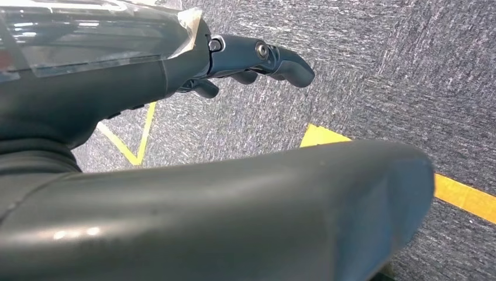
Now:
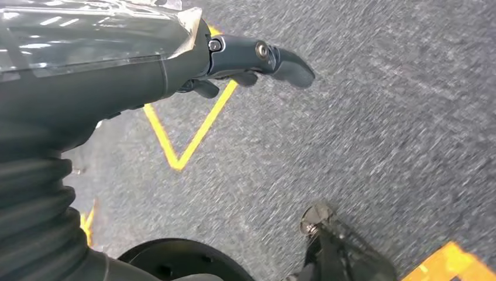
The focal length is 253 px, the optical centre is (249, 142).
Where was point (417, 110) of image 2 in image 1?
[360, 59]
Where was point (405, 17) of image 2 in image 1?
out of view
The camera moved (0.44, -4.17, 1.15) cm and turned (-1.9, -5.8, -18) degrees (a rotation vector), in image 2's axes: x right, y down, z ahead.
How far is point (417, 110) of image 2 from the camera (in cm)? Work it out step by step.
Match in image 1: (360, 59)
Lens distortion: small
Corrected for the turn = (360, 59) rotated by (1.9, 5.8, 18) degrees = (416, 90)
Parallax in y = 90 − 110 = -20 px
Pixels from centre = 90 − 142 = -52 px
Depth = (focal length × move down − pixels from centre × move ahead) / parallax = (253 × (-4.17) − (-52) × 1.15) / (-20) = (-1055.01 − (-59.8)) / (-20) = -995.21 / (-20) = 49.8 cm
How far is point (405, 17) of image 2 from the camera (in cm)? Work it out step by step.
Match in image 1: out of view, so can't triangulate
Depth ≈ 53.3 cm
